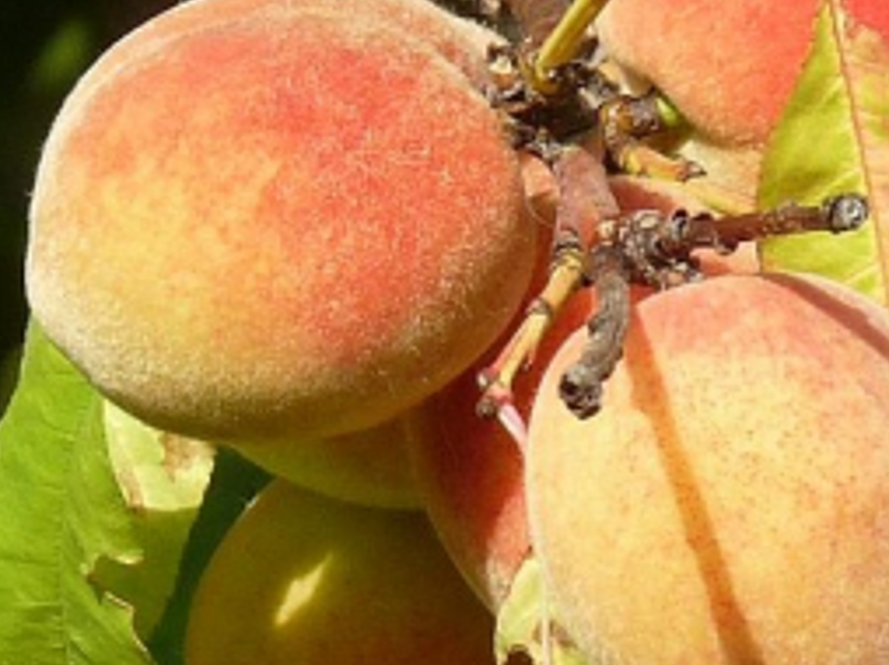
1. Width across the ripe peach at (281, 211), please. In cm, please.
6.1
